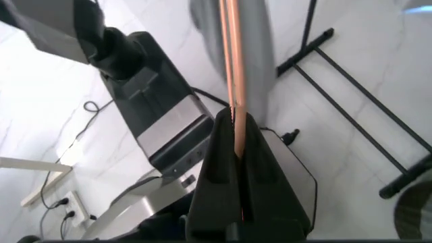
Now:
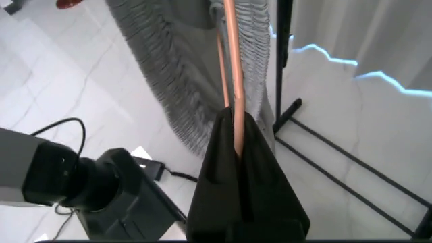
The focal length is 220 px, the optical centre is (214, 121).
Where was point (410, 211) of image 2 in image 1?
[410, 153]
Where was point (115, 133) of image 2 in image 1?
hidden
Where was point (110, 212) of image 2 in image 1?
[133, 84]
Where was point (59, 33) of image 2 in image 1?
out of view
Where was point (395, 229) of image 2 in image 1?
[390, 165]
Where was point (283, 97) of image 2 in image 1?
[314, 24]
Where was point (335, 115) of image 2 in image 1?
[366, 52]
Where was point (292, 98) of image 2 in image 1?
[323, 28]
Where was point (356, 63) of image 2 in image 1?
out of view
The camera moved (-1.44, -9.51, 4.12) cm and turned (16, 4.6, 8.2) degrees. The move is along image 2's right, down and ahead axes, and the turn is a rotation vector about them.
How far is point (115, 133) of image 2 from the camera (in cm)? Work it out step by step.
Same point in image 1: hidden, so can't triangulate
Estimated depth ≈ 140.0 cm
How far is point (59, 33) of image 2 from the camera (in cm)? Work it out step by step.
Same point in image 1: out of view, so can't triangulate
Estimated depth ≈ 210.3 cm
